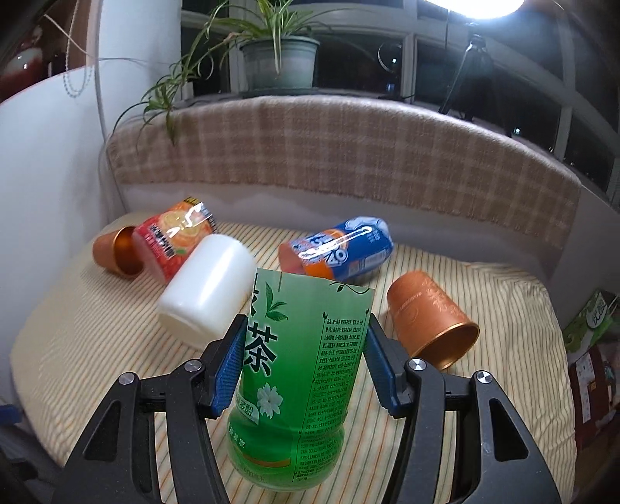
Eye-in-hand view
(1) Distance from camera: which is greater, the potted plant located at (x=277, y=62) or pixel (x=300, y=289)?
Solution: The potted plant located at (x=277, y=62)
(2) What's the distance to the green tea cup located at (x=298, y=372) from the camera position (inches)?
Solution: Roughly 3.3 in
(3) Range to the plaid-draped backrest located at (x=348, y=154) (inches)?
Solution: Roughly 10.9 in
